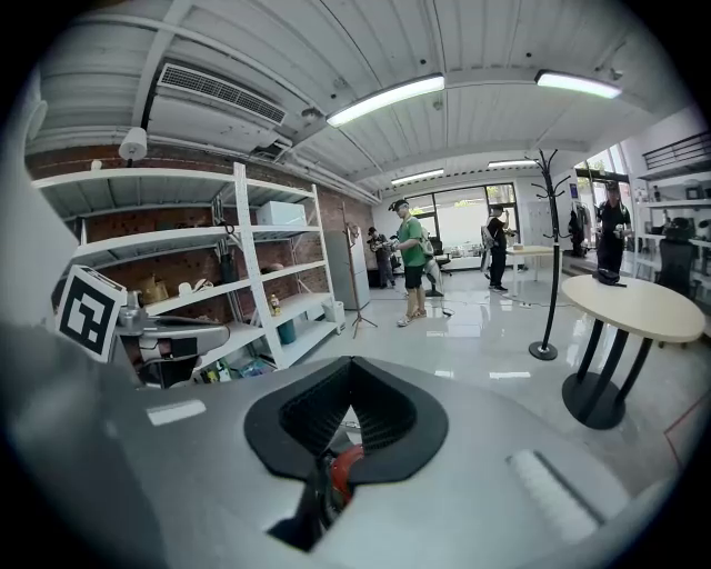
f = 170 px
- How far into the scene is the surface at <277, 192>, counting from the camera (m)? Format: JSON
- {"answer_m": 1.51}
- Where along the depth axis is the surface at <464, 209>, counting from the camera (m)? Format: JSON
- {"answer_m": 4.22}
- Camera distance of the surface at <449, 290> (m)? Format: JSON
- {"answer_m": 3.15}
- Can you see whether the surface at <242, 208> or the surface at <447, 178> is farther from the camera? Format: JSON
- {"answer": "surface at <447, 178>"}
- Which is nearer in depth, the surface at <349, 302> or the surface at <253, 286>? Format: JSON
- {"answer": "surface at <253, 286>"}
